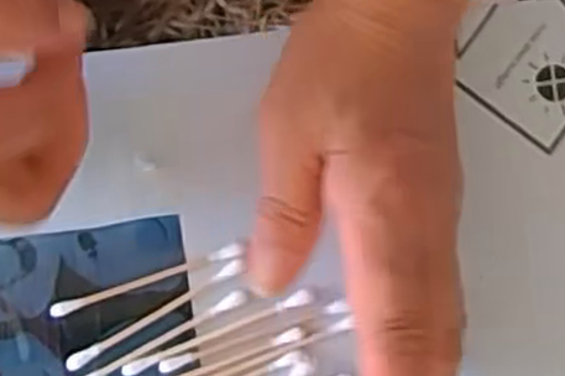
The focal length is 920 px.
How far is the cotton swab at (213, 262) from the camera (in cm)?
34.0
